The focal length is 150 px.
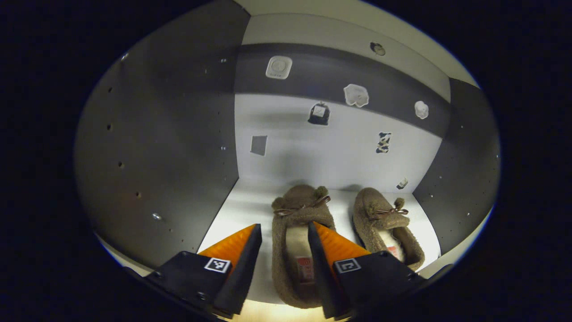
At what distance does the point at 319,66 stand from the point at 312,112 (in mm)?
96

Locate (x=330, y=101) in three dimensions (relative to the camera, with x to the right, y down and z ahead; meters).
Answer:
(0.078, -0.120, 0.214)

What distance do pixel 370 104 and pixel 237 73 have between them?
0.248 meters

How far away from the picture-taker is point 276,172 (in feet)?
1.010

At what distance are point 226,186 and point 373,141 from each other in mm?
313

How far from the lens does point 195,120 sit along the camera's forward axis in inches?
5.68

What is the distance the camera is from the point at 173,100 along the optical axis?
95 mm

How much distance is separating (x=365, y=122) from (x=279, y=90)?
16.9 cm

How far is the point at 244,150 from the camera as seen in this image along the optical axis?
285 millimetres

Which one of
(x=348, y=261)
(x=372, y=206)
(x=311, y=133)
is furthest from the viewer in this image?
(x=311, y=133)

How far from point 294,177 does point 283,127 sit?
5.03 inches

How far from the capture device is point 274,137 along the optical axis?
0.861 feet

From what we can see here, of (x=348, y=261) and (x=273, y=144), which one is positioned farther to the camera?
(x=273, y=144)

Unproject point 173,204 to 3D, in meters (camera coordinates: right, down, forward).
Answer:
(-0.124, 0.051, 0.116)

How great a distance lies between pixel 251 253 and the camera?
0.288ft

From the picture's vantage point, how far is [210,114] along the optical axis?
0.563 ft

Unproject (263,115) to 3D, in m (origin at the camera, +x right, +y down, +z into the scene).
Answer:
(-0.038, -0.098, 0.239)

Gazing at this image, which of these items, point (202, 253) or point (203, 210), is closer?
point (202, 253)

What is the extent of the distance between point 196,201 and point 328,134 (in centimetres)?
25.0

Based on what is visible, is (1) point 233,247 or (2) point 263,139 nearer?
(1) point 233,247

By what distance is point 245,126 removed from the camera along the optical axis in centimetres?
25.5

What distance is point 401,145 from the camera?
240mm

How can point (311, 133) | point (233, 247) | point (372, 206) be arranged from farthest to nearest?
point (311, 133), point (372, 206), point (233, 247)
